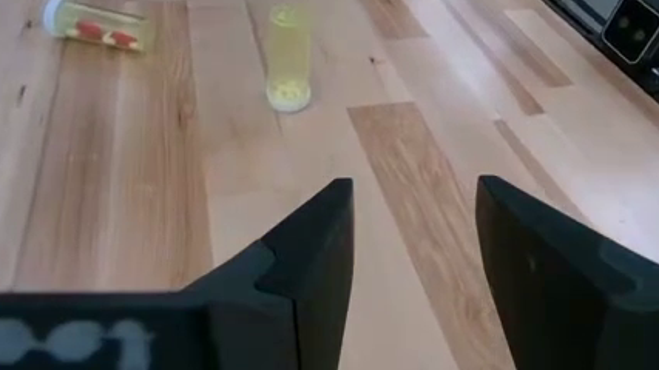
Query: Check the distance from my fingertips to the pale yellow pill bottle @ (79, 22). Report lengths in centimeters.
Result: About 30.3 centimeters.
